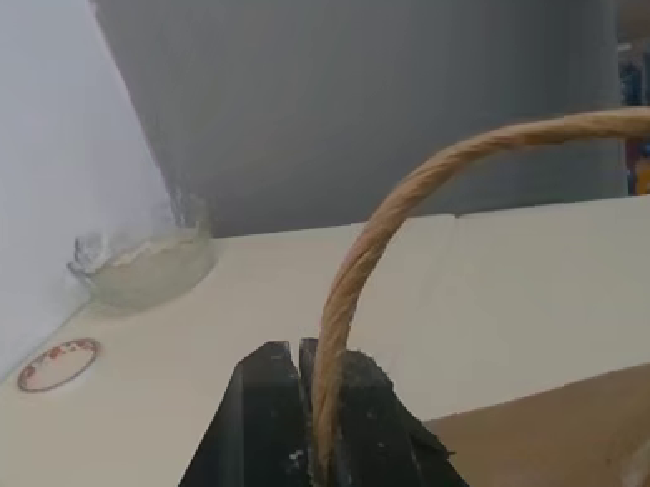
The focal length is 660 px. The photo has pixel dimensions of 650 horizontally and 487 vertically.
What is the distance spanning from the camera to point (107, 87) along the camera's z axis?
0.79 metres

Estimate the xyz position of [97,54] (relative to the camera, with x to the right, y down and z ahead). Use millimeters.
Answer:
(-270, -225, 776)

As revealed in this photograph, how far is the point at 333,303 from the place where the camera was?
0.08 meters

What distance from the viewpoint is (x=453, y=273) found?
0.54 metres

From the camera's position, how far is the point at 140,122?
2.704 feet

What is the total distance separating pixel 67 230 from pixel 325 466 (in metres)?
0.71

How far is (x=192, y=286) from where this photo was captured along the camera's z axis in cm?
68.1

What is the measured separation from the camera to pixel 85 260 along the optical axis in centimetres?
72.0

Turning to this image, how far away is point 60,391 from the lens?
0.57 m

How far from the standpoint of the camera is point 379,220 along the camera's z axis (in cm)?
7.5

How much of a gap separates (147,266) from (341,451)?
2.057 ft

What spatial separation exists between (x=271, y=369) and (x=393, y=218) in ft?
0.08

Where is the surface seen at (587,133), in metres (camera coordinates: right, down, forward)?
(0.027, -0.011, 0.073)

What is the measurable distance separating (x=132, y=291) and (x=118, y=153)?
0.683 ft

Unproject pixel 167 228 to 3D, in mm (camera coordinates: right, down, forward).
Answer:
(-195, -18, 805)

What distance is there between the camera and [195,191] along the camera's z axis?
0.85 meters
